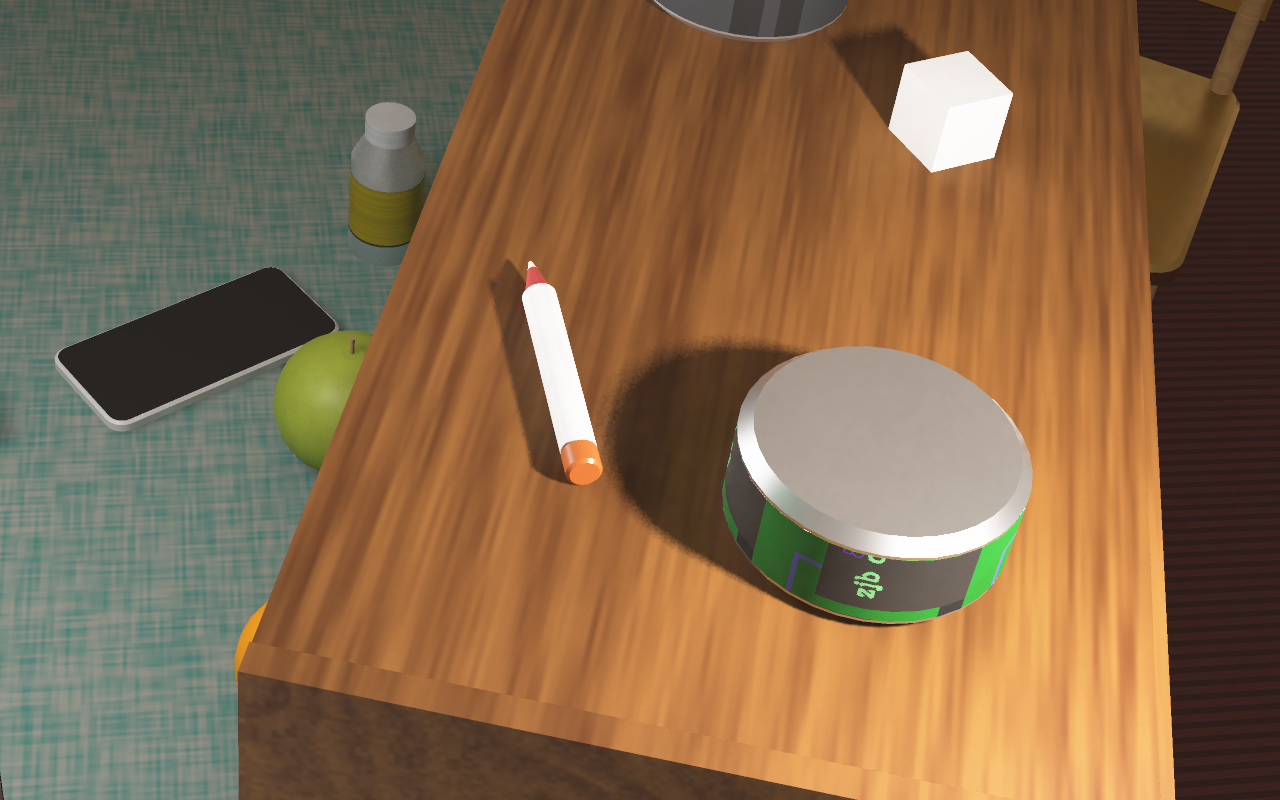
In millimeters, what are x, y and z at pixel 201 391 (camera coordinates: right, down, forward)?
(-249, -5, 1160)

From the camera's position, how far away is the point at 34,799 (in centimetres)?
95.7

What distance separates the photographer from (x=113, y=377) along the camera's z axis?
1158 millimetres

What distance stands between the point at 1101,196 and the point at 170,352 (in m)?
0.622

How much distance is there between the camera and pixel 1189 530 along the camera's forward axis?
101.18 inches

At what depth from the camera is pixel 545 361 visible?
0.621 meters

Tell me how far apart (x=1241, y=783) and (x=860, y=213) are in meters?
1.750

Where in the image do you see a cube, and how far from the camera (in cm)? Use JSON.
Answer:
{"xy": [950, 111], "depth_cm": 71.8}

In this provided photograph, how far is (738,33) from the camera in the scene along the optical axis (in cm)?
77.6

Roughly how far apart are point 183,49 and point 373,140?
0.265 metres

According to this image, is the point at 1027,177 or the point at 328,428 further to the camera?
the point at 328,428

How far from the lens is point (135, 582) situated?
1.061 metres

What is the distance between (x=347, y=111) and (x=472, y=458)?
827 mm

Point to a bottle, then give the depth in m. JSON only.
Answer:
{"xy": [385, 185], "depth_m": 1.229}

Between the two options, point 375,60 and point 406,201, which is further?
point 375,60

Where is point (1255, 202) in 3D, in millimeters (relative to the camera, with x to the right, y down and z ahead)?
(938, -301, 3118)

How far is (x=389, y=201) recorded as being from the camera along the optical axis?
123.8 cm

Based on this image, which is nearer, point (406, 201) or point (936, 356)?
point (936, 356)

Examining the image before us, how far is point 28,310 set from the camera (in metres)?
1.201
